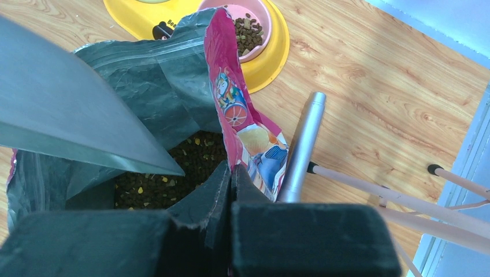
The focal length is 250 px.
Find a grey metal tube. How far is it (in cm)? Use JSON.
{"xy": [308, 125], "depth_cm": 42.2}
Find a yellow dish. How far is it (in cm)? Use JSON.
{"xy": [138, 15], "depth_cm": 41.1}
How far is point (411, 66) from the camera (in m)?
0.476
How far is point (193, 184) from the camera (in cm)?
34.3
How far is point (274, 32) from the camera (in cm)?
42.0
